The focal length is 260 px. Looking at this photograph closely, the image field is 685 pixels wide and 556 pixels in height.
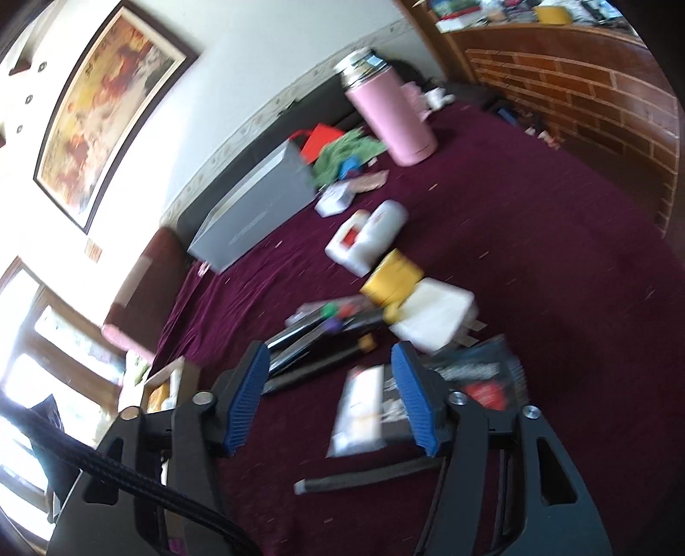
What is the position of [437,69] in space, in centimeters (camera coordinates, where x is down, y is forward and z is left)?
(-123.0, 106.6, -62.7)

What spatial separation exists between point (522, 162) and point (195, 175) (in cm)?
186.4

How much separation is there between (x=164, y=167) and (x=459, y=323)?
1992 millimetres

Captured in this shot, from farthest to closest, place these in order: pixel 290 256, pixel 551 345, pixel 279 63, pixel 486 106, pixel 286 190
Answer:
pixel 279 63 > pixel 486 106 > pixel 286 190 > pixel 290 256 > pixel 551 345

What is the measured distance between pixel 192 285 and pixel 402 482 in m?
0.714

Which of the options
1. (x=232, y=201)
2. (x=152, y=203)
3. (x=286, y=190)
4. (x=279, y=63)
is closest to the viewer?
(x=286, y=190)

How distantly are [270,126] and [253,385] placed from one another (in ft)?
5.208

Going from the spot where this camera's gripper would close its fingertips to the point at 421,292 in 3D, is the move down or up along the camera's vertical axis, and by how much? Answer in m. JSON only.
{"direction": "up", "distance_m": 0.028}

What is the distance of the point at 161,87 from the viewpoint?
105.2 cm

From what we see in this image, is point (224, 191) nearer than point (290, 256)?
No

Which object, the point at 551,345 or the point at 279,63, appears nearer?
the point at 551,345

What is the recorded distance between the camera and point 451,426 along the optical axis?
6.5 cm

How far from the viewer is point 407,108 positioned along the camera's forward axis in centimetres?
27.5

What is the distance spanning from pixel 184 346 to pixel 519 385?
1.809ft

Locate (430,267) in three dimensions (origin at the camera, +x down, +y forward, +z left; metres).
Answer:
(-0.012, 0.223, -0.090)

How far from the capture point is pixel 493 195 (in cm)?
21.4

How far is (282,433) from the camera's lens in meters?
0.215

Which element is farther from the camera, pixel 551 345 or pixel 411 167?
pixel 411 167

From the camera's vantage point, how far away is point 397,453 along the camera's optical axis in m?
0.147

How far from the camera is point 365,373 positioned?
0.167 meters

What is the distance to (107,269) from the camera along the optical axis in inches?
76.04

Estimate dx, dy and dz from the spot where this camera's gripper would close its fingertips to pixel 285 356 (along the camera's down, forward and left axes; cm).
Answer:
(3.1, 9.9, 4.1)

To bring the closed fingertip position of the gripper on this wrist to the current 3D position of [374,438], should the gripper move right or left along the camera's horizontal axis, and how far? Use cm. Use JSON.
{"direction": "right", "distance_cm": 2.5}

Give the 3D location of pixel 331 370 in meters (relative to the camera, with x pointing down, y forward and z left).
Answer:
(0.080, 0.227, -0.002)

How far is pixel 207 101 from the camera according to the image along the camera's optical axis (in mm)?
1230

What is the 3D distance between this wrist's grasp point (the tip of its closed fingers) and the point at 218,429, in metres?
0.074

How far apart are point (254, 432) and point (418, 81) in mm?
1562
